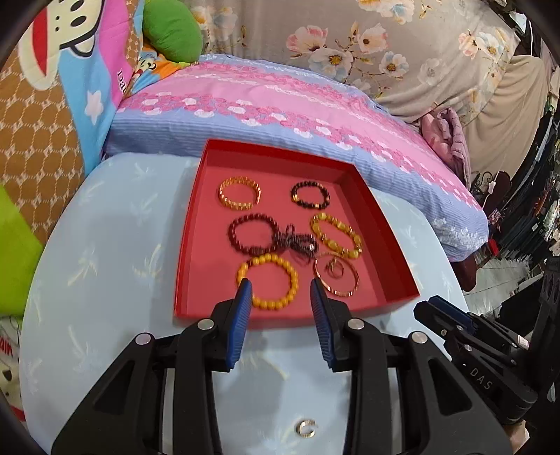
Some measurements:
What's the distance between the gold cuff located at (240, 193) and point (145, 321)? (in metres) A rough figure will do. ~0.20 metres
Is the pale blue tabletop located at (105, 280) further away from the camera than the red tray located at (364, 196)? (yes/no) no
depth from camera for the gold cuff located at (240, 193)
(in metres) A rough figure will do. ~0.29 metres
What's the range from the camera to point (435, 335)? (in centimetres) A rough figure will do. ~22 centimetres
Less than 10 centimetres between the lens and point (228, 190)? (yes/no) no
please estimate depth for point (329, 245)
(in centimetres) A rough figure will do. ~27 centimetres
